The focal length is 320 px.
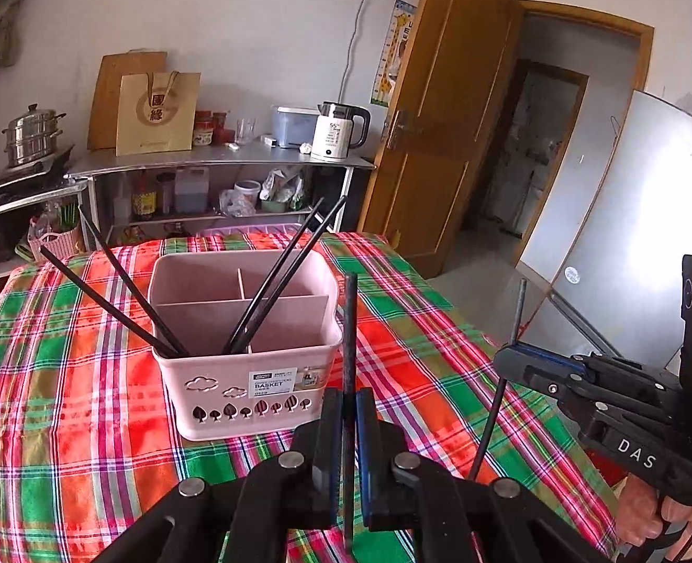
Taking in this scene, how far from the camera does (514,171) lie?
3.267 meters

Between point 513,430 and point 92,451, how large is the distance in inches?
18.35

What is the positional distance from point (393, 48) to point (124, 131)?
4.607 feet

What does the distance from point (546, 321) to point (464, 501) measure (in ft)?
3.593

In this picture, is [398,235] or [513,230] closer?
[398,235]

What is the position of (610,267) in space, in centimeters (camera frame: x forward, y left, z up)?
(72.6, -79.0, 6.5)

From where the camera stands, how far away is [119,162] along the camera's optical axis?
0.877 m

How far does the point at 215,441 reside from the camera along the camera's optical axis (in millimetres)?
254

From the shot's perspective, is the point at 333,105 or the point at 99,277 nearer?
the point at 99,277

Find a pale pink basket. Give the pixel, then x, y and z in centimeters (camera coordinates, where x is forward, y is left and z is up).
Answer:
(250, 366), at (22.3, 7.0, -6.1)

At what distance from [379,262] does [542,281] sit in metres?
2.555

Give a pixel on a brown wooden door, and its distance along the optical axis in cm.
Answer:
(439, 104), 130.5 cm

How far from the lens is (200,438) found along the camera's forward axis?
250 mm

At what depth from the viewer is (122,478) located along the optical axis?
0.189 meters

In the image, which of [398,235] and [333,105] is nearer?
[333,105]

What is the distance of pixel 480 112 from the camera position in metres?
1.478

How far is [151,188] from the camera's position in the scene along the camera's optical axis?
1.195m

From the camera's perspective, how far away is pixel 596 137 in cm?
185.5

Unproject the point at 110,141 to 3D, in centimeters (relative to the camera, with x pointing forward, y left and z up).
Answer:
(102.5, 101.6, 63.9)

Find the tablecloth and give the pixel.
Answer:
(67,418)
